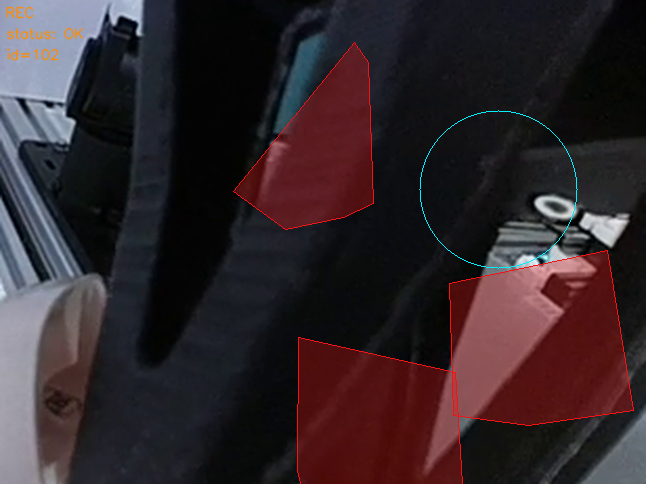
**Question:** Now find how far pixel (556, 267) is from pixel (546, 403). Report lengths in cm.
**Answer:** About 77.3 centimetres.

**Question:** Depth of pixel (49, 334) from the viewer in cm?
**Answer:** The depth is 6.4 centimetres.

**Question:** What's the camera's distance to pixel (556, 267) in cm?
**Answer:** The depth is 78.9 centimetres.

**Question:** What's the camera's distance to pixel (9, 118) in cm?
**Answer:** Maybe 58.3 centimetres.

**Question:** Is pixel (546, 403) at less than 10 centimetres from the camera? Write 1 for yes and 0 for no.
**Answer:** 1

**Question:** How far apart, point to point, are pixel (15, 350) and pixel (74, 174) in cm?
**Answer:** 42.7 centimetres

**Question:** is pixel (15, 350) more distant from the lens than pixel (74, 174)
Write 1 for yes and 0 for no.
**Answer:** 0

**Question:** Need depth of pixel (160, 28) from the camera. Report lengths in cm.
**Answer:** Roughly 7.0 centimetres.

